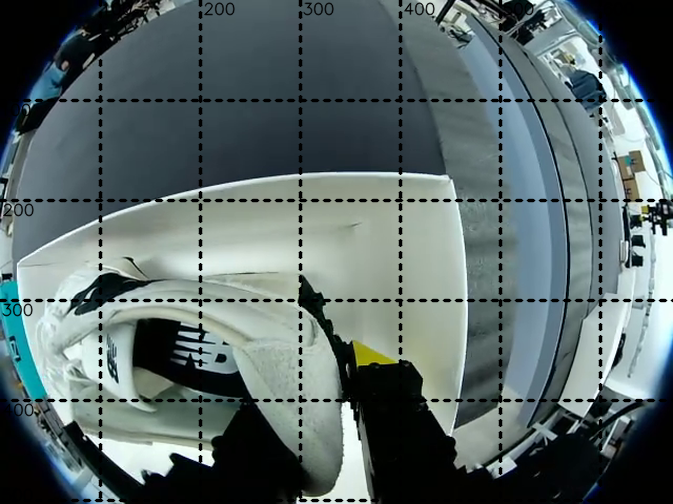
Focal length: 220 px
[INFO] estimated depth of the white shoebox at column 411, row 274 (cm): 10.1
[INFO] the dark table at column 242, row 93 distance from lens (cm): 18.7
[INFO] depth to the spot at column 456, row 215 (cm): 6.2
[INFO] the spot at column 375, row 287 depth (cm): 16.2
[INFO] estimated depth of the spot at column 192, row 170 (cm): 18.3
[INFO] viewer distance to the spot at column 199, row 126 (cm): 18.1
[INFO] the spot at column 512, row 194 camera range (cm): 23.9
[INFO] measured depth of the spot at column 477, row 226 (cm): 22.5
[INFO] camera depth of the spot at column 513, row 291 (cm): 24.0
